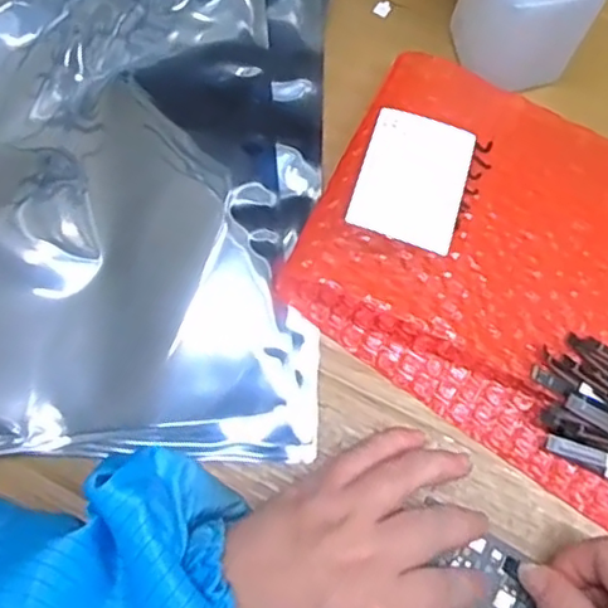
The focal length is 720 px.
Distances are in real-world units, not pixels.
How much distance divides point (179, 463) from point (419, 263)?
138 millimetres

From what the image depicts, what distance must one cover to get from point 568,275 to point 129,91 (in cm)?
25.1

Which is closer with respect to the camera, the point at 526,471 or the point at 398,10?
the point at 526,471

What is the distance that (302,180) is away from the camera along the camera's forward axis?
0.378 meters

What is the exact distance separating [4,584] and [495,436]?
218 mm

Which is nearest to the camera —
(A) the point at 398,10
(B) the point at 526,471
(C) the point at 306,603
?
(C) the point at 306,603

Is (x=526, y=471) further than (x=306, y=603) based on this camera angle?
Yes

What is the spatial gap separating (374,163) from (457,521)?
0.166 m

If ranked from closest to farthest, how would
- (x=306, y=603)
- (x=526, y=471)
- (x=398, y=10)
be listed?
(x=306, y=603) < (x=526, y=471) < (x=398, y=10)

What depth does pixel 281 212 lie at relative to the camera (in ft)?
1.214

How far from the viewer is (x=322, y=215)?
343 mm

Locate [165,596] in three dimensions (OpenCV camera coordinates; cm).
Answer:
(-4.6, 9.4, 24.9)

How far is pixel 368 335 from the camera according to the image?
364mm

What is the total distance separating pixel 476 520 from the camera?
0.330 m

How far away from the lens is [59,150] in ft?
1.253

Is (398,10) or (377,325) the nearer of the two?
(377,325)

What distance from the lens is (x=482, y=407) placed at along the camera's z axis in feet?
1.173

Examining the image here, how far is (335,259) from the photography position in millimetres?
331

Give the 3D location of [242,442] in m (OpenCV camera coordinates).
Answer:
(-0.029, 0.063, 0.350)

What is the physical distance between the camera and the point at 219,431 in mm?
344

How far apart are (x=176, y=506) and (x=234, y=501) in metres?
0.040

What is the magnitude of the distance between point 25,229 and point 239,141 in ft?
0.400

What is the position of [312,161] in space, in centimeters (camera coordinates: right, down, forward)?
(0.5, -7.8, 38.2)
